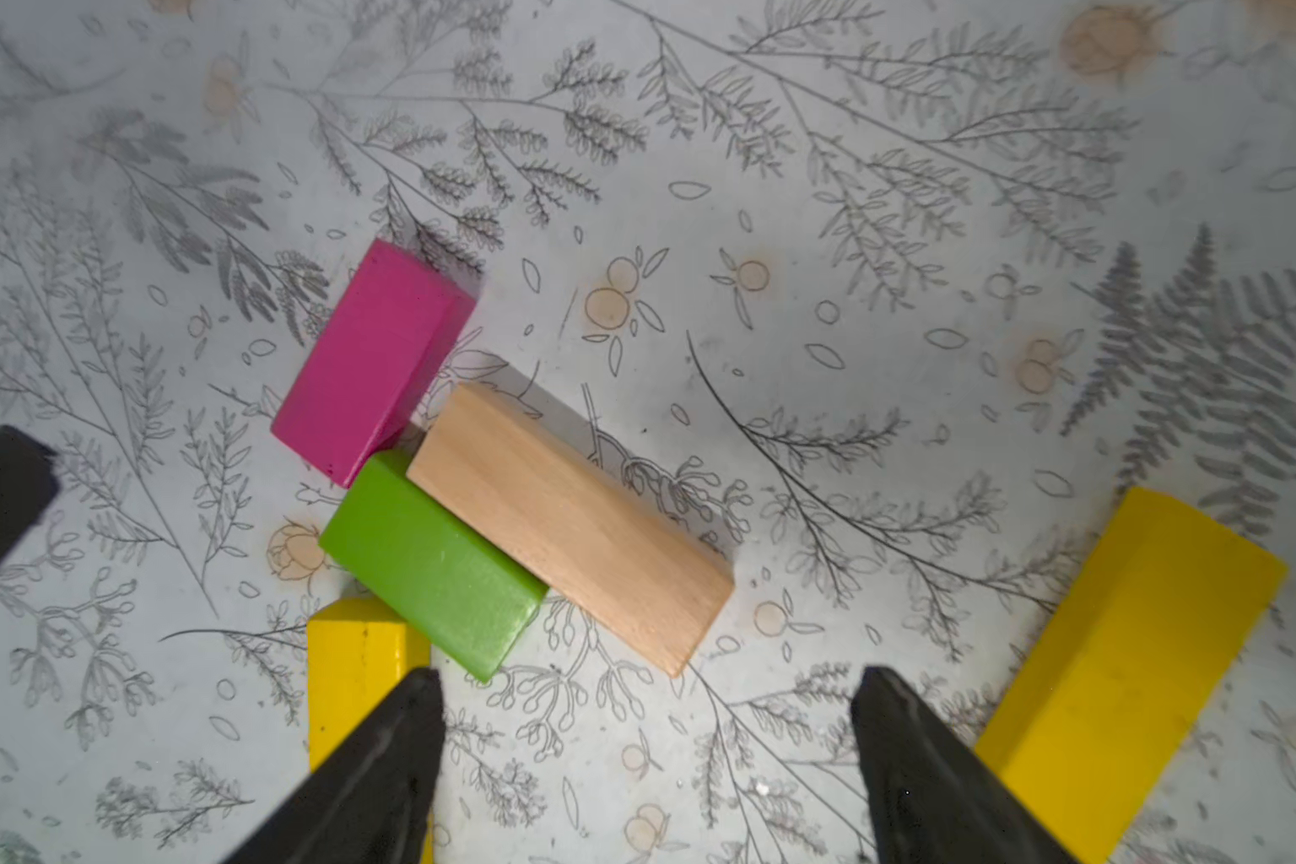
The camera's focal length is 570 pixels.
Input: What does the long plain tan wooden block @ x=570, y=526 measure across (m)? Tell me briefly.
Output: I'd say 0.032 meters.
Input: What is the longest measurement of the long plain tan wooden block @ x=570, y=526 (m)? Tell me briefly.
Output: Roughly 0.090 meters at its longest.
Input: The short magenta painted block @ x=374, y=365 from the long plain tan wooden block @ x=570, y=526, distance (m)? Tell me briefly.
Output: roughly 0.069 meters
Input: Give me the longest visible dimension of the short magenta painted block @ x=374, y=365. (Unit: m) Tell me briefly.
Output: Around 0.062 meters, longest side.
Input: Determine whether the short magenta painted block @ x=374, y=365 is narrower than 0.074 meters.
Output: Yes.
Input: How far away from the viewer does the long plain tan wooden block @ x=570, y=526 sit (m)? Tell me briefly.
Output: It's roughly 0.153 meters from the lens.
